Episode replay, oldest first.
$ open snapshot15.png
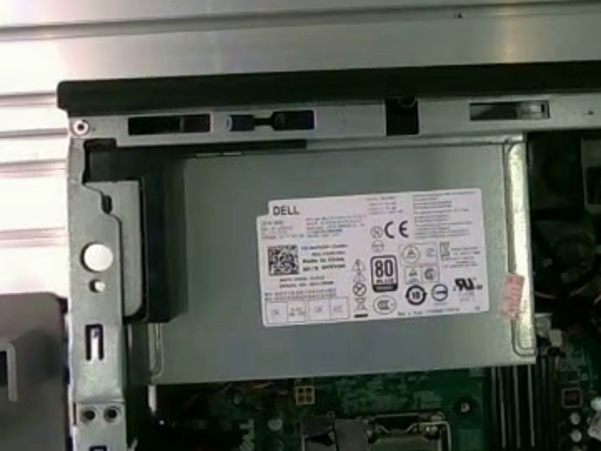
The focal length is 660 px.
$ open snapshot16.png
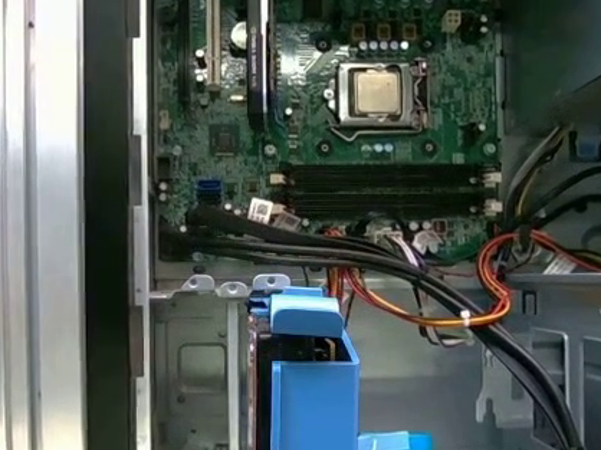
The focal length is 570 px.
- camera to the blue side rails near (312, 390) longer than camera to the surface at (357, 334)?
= No
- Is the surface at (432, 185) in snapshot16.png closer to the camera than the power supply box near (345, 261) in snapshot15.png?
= No
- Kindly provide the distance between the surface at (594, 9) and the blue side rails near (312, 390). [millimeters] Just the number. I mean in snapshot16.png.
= 298
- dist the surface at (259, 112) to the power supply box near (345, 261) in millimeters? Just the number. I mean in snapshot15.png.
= 58
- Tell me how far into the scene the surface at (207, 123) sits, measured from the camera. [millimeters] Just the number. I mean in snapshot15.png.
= 212
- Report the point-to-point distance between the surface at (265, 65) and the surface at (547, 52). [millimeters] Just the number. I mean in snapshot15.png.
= 167
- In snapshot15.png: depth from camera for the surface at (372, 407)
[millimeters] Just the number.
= 367
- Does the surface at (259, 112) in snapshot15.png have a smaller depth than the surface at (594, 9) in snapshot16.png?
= Yes
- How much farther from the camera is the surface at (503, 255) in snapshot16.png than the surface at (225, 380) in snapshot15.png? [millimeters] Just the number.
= 174
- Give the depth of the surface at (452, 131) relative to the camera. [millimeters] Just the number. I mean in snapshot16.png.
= 422
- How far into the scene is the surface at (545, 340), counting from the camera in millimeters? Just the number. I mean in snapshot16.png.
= 348
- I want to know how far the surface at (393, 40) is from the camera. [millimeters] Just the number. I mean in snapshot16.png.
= 422
